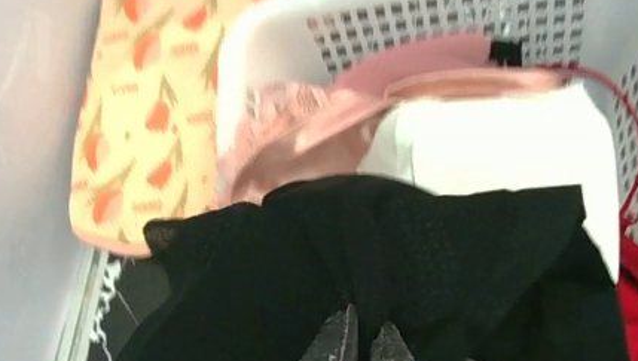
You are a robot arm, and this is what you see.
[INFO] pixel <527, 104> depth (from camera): 32.6 cm.
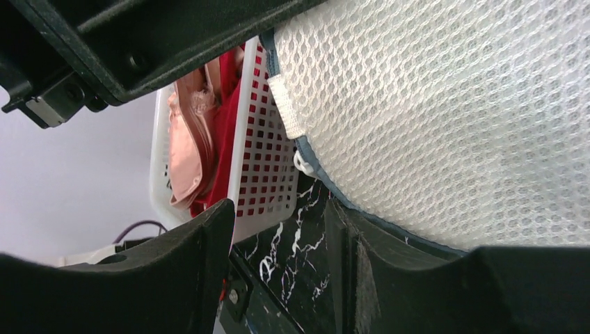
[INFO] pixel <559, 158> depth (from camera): 9.3 cm.
